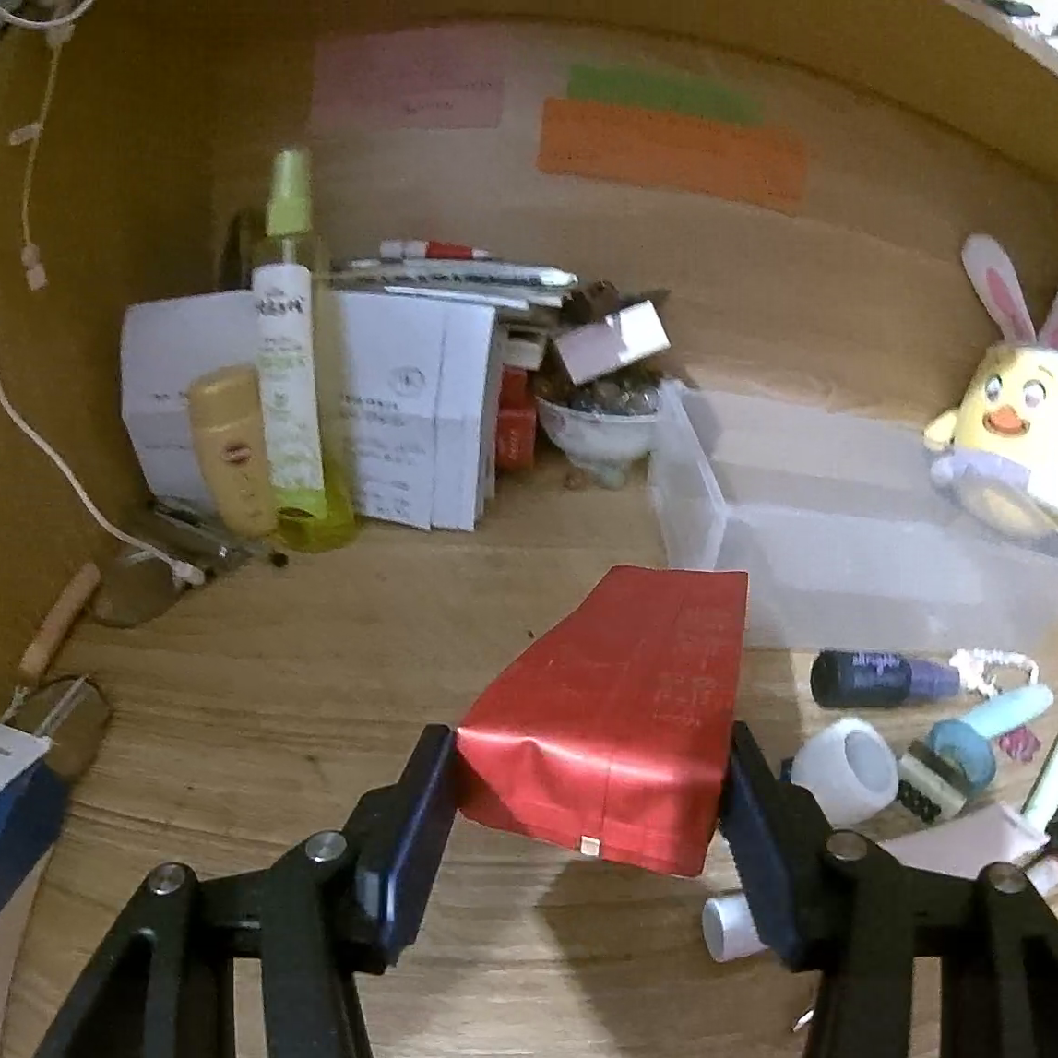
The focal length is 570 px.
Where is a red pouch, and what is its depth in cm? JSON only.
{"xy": [600, 744], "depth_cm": 10.1}
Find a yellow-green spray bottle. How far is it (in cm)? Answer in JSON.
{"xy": [298, 361], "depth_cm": 23.2}
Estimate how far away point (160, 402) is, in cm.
24.6
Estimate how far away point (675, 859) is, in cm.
9.9
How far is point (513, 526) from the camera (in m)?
0.336
